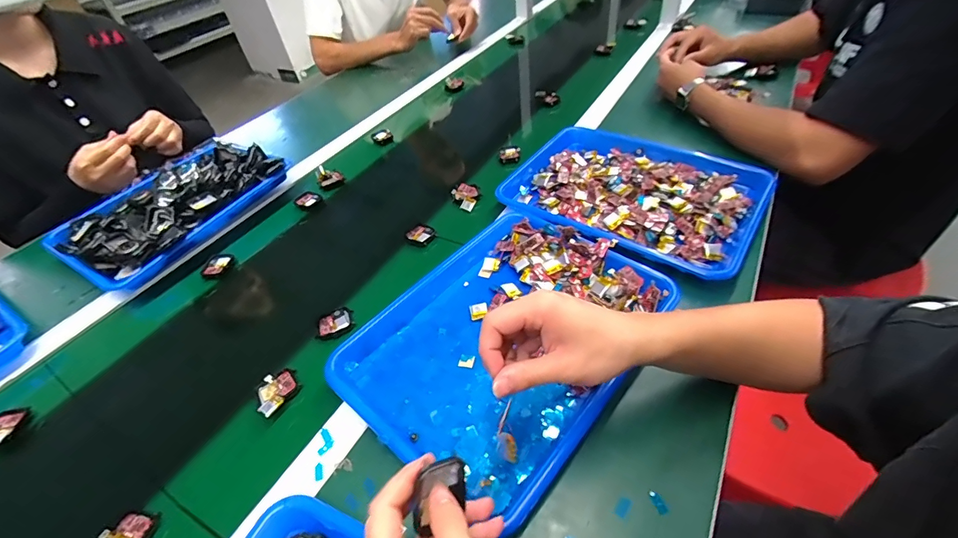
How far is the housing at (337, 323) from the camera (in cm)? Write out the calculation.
Edge pixels: (317, 335), (352, 317)
Physical size ≈ 4.9 cm
Size in the image = √((352 − 317)² + (335 − 317)²) = 39 px
Focal length ≈ 410 px
Distance = focal length × physical size / size in the image = 410 × 4.9 / 39 = 51.5 cm
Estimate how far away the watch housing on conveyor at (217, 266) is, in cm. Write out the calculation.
Edge pixels: (203, 278), (232, 255)
Physical size ≈ 5.5 cm
Size in the image = √((232 − 203)² + (278 − 255)²) = 37 px
Distance = focal length × physical size / size in the image = 410 × 5.5 / 37 = 60.9 cm
